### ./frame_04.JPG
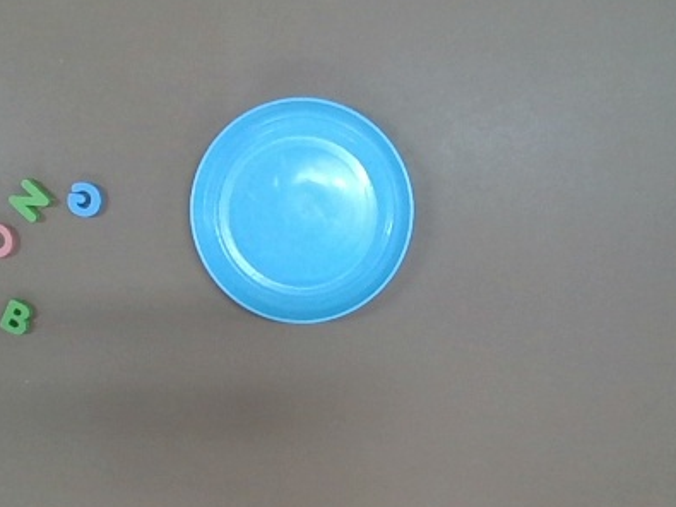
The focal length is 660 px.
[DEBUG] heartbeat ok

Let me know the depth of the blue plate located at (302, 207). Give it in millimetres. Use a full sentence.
Looking through the camera, the blue plate located at (302, 207) is about 611 millimeters away.
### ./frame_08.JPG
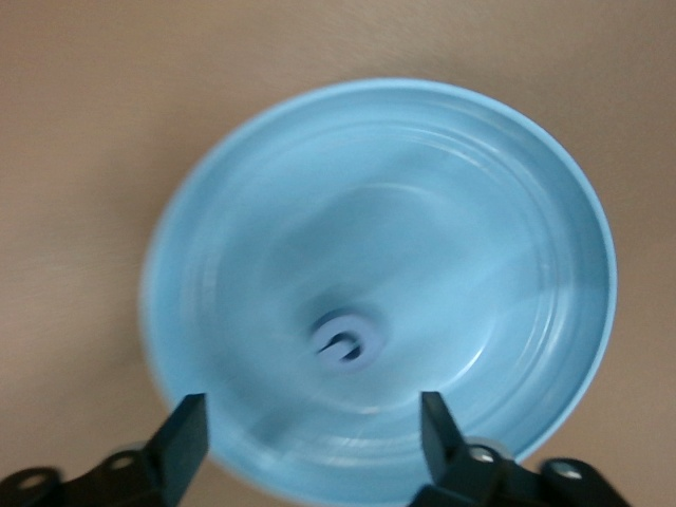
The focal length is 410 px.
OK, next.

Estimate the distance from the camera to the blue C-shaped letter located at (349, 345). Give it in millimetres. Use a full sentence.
In this image, the depth of the blue C-shaped letter located at (349, 345) is roughly 188 millimeters.
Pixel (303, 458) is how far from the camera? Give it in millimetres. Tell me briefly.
The range from the camera to pixel (303, 458) is 204 millimeters.
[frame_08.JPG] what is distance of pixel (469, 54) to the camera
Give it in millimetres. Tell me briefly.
Along the camera's viewing axis, pixel (469, 54) is 161 millimeters out.
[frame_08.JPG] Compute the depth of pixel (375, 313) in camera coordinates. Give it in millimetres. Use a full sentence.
The estimated depth of pixel (375, 313) from the camera is 190 millimeters.
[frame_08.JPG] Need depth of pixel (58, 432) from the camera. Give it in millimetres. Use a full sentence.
Seen from the camera, pixel (58, 432) lies at a depth of 208 millimeters.
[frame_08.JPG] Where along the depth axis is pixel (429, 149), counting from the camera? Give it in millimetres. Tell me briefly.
Measured from the camera, pixel (429, 149) is 166 millimeters away.
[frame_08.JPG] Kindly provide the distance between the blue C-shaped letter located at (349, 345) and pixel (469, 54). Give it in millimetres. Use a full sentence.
The real-world distance between the blue C-shaped letter located at (349, 345) and pixel (469, 54) is approximately 133 millimeters.
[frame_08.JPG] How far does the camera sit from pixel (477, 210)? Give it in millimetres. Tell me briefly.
Measured from the camera, pixel (477, 210) is 176 millimeters away.
